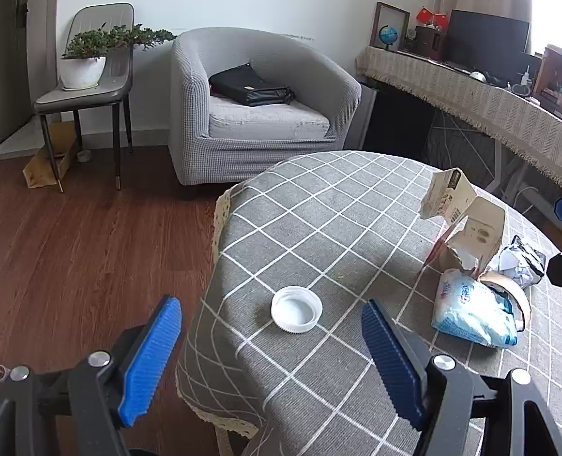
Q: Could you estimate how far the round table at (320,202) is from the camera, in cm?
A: About 29.3cm from the camera.
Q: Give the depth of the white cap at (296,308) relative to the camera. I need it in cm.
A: Around 18.7cm.
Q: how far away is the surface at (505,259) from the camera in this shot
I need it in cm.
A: The surface at (505,259) sits about 20.9cm away.
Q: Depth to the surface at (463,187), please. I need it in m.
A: Maybe 0.190m.
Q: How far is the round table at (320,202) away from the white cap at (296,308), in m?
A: Around 0.134m, point to point.
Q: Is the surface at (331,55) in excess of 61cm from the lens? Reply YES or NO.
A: YES
